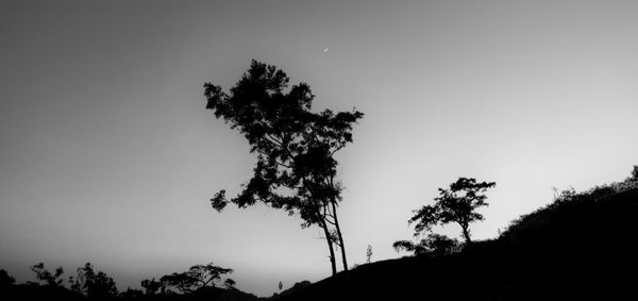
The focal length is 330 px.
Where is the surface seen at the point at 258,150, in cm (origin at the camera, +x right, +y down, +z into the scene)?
(-463, 0, 2506)

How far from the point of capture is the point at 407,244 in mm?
49500

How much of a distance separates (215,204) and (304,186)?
6.70 m

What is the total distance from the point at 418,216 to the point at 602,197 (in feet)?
97.6

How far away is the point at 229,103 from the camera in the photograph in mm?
24234

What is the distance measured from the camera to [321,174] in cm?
2439

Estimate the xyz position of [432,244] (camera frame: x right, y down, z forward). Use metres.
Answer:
(16.20, 13.39, 46.53)

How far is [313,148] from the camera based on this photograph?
23.8 m

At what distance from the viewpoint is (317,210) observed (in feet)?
78.3

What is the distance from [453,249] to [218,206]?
35572mm

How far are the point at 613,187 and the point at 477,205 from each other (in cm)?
2348

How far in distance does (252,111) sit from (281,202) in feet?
23.6

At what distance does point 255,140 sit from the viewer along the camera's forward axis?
24609mm

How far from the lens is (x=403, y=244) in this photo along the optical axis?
49.7 meters

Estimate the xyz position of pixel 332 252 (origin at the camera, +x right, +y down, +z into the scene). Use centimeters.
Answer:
(97, 742, 2366)

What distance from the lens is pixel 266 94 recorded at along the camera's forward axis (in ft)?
79.2

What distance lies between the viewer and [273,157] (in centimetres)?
2480
